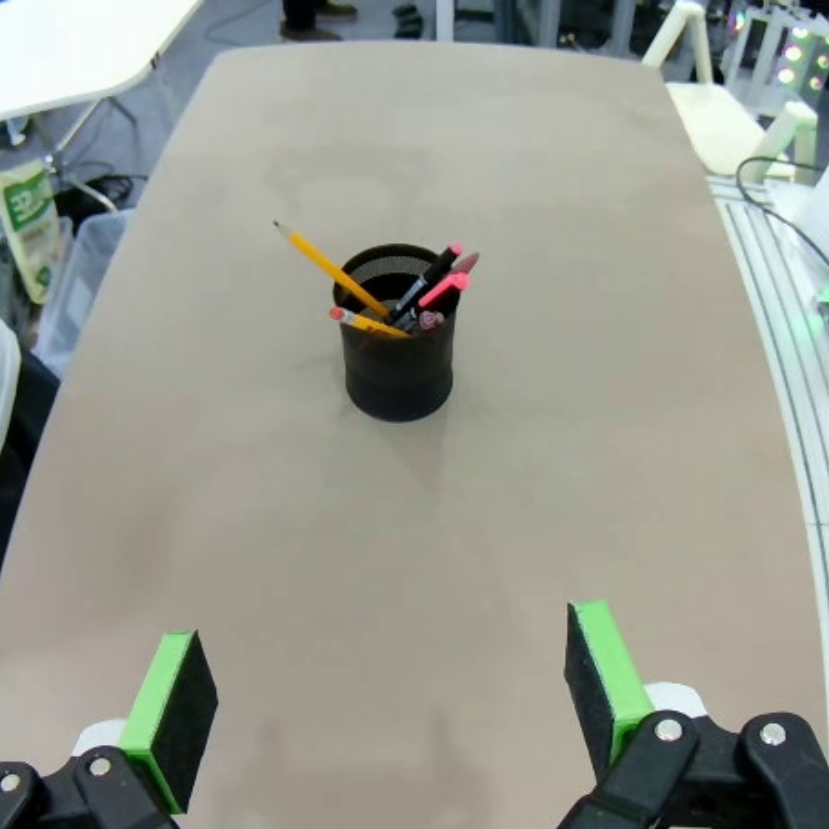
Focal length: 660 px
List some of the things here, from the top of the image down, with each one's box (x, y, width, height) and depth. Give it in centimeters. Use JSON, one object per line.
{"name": "clear plastic bin", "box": [33, 209, 100, 169], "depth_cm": 166.6}
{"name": "black mesh pencil cup", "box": [333, 244, 125, 178], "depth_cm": 44.2}
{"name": "black marker", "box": [385, 244, 77, 83], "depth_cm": 41.2}
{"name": "pink highlighter", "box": [418, 273, 53, 42], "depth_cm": 39.8}

